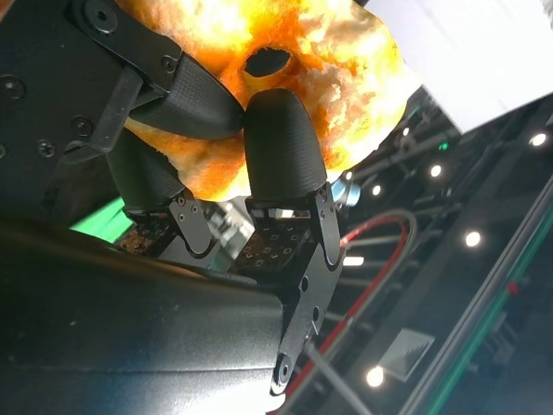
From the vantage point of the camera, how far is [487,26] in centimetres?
201.4

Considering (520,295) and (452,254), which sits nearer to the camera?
(520,295)

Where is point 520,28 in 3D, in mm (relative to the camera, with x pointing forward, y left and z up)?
(1908, -1340, 985)

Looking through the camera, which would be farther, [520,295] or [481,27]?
[520,295]

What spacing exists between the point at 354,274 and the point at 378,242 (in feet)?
1.985

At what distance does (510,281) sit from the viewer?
100.50 inches

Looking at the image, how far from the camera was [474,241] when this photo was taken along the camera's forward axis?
11.175 ft

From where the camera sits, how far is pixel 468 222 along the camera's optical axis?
3.706 m

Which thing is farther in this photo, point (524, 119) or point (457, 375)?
point (524, 119)

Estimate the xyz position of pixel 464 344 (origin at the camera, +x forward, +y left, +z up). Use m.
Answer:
(2.483, -1.316, -0.962)

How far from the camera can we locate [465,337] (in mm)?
2509

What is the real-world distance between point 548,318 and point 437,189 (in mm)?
2736

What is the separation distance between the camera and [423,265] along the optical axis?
3794mm

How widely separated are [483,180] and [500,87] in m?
2.176

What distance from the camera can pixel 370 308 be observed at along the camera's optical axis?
4.022m

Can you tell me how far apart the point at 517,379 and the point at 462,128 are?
5.486 ft

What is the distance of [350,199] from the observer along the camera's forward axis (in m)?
1.249
